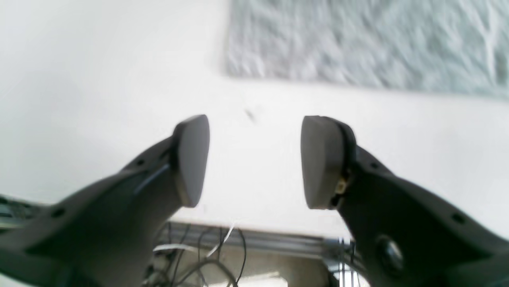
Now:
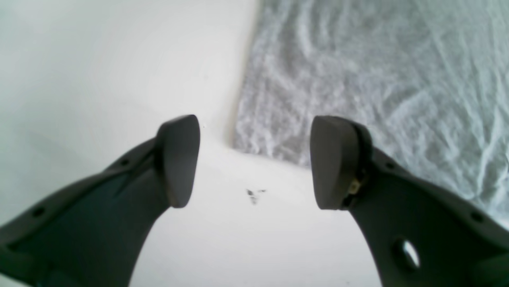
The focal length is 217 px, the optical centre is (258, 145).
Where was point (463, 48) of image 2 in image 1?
out of view
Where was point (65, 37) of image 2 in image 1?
[85, 23]
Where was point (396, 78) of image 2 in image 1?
out of view
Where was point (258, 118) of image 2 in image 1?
[247, 47]
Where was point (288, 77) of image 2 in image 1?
[271, 7]
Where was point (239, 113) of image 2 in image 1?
[229, 45]
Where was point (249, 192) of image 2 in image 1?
[246, 112]
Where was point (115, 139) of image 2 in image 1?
[130, 87]
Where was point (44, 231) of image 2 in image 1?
on the gripper
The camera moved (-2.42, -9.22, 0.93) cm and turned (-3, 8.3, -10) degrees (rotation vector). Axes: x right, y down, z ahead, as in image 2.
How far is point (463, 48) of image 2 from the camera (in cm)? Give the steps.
Same point in image 1: out of view, so can't triangulate
Depth by eye ≈ 26.0 cm
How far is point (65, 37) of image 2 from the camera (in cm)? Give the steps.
Same point in image 1: (85, 23)
Lens distortion: small
Without the rotation = (85, 23) rotated by (3, -8.3, 10) degrees = (49, -48)
Disparity in y = -48 - 37 = -85 px
Pixels from centre = -48 - 145 = -193 px
Depth = (focal length · move down - pixels from centre · move ahead) / disparity = (217 · (-9.22) - (-193) · 0.93) / (-85) = (-2000.74 - (-179.49)) / (-85) = -1821.25 / (-85) = 21.4 cm
